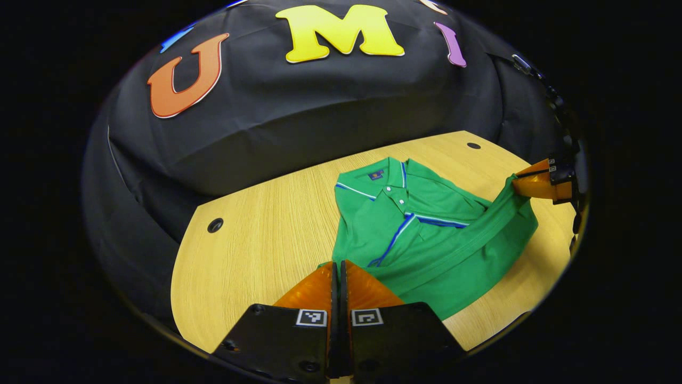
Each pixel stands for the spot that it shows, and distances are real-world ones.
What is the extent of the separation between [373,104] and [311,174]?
0.276m

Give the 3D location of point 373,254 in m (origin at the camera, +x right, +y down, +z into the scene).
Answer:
(0.047, 0.093, 0.220)

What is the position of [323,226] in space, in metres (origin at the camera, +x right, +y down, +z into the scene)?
(-0.028, 0.061, 0.288)

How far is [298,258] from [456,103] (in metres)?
0.745

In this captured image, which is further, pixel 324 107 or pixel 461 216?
pixel 324 107

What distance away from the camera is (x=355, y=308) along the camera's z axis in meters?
0.076

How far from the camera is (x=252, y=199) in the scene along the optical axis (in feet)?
1.278

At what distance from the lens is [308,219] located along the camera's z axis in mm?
307

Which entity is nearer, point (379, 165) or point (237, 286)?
point (237, 286)

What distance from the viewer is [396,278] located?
0.558 feet

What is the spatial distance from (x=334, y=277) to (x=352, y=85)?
0.455 metres

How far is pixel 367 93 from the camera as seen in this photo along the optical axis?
14.65 inches

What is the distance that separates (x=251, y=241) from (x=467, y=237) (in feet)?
1.191

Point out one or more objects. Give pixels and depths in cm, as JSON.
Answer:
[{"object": "green shirt", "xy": [426, 234], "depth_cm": 23.0}]

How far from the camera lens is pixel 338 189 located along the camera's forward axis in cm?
34.9

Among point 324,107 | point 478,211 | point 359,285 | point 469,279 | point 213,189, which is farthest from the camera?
point 213,189

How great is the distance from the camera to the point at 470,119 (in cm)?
50.7

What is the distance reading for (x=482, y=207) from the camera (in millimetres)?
233
